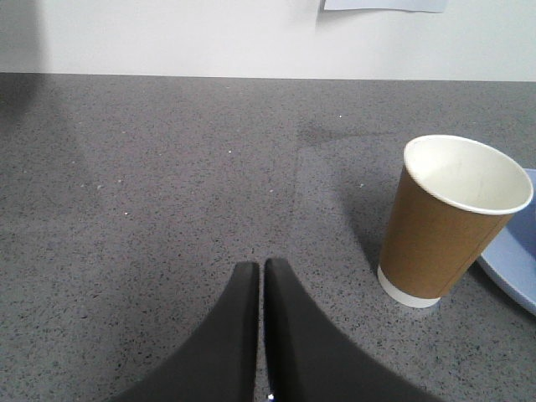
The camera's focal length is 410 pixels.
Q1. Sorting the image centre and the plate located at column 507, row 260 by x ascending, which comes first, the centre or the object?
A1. the centre

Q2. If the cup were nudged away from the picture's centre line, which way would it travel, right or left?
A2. right

